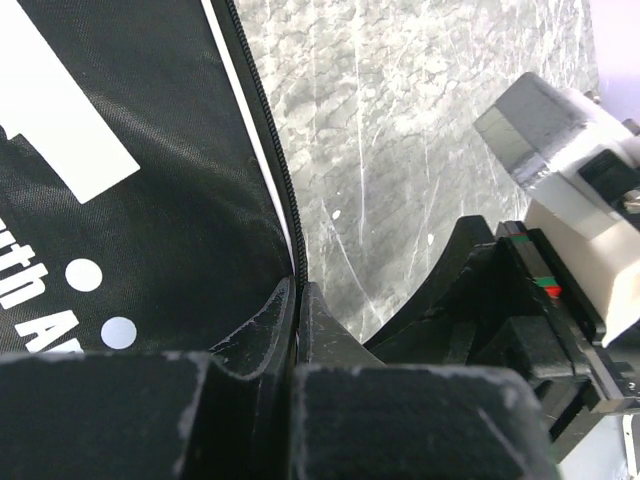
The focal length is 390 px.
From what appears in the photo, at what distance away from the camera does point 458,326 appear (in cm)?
18.1

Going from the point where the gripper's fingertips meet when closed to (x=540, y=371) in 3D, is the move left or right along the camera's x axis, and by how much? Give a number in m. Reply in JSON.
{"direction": "right", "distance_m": 0.070}

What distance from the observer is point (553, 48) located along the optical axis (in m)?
0.464

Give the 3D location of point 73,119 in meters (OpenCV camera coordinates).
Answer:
(-0.106, -0.053, 0.168)

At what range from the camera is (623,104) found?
1.860ft

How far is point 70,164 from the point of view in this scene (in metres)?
0.170

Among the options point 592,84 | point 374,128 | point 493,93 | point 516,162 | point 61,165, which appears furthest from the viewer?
point 592,84

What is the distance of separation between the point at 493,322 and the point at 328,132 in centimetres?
17.0

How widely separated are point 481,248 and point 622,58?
1.952ft

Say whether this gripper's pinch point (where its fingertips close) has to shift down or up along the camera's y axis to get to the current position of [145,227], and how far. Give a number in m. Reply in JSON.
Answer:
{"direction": "up", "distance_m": 0.025}

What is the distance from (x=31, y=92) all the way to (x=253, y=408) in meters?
0.179

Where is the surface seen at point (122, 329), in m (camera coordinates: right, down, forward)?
(-0.092, 0.041, 0.182)

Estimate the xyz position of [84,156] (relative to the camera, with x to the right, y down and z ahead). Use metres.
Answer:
(-0.104, -0.038, 0.172)

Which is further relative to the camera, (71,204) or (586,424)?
(71,204)

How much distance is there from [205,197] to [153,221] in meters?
0.027

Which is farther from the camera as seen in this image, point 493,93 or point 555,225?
point 493,93

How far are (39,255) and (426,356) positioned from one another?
7.25 inches

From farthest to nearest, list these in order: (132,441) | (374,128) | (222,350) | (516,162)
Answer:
1. (374,128)
2. (516,162)
3. (222,350)
4. (132,441)

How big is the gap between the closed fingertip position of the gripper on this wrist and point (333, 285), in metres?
0.135

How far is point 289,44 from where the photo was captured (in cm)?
25.4

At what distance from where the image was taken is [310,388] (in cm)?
3.3

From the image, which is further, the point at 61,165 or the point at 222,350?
the point at 61,165

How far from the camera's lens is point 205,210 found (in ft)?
0.625

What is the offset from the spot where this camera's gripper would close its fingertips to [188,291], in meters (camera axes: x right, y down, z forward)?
(-0.058, 0.006, 0.042)

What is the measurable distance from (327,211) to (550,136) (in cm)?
18.5

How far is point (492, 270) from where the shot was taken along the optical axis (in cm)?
16.2

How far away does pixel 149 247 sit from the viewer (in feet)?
0.610
